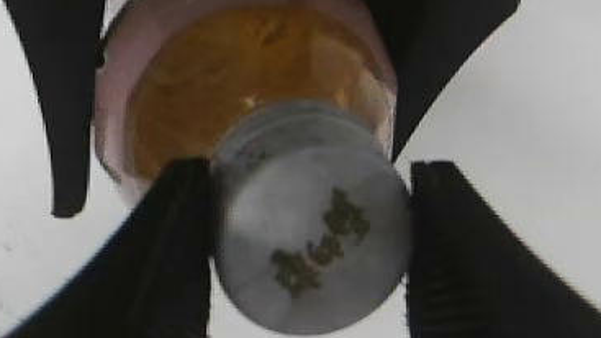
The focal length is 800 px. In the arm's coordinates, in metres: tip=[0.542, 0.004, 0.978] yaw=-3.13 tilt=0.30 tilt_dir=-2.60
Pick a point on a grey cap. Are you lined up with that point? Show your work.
Grey cap: pixel (315, 220)
Spot straight below the gripper: (314, 226)
Error right in the image ≈ -0.004 m
Error up in the image ≈ 0.008 m
Image right, in the arm's axes = (cos(yaw), sin(yaw)) = (cos(-3.13), sin(-3.13)) = (-1.000, -0.012)
Image up, in the arm's axes = (-sin(yaw), cos(yaw)) = (0.012, -1.000)
Move = error right × image right + error up × image up = -0.004 × (-1.000, -0.012) + 0.008 × (0.012, -1.000) = (0.004, -0.008) m
New position = tip + move = (0.542, 0.004) + (0.004, -0.008) = (0.546, -0.004) m
Distance to move = √(0.004² + (-0.008)²) = 0.009 m
Lined up (within 0.02 m)? 0.009 < 0.02, so yes
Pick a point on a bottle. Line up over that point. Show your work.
Bottle: pixel (246, 63)
Spot straight below the gripper: (314, 226)
Error right in the image ≈ -0.006 m
Error up in the image ≈ 0.020 m
Image right, in the arm's axes = (cos(yaw), sin(yaw)) = (cos(-3.13), sin(-3.13)) = (-1.000, -0.012)
Image up, in the arm's axes = (-sin(yaw), cos(yaw)) = (0.012, -1.000)
Move = error right × image right + error up × image up = -0.006 × (-1.000, -0.012) + 0.020 × (0.012, -1.000) = (0.006, -0.020) m
New position = tip + move = (0.542, 0.004) + (0.006, -0.020) = (0.548, -0.016) m
Distance to move = √(0.006² + (-0.020)²) = 0.021 m
Lined up before moving (within 0.02 m)? 0.021 ≥ 0.02, so no
